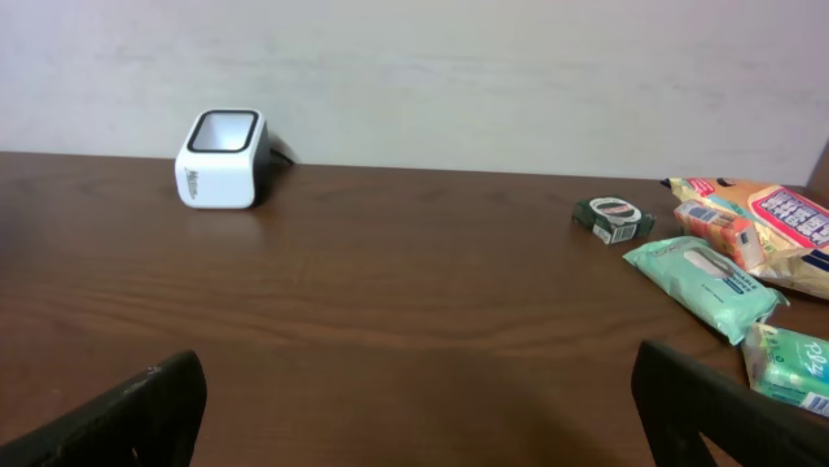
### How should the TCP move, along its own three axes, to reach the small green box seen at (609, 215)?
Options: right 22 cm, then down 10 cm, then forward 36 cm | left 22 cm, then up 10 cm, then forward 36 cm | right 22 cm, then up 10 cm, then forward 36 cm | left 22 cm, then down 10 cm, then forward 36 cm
right 22 cm, then down 10 cm, then forward 36 cm

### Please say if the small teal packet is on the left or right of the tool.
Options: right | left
right

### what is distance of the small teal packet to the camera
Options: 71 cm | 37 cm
37 cm

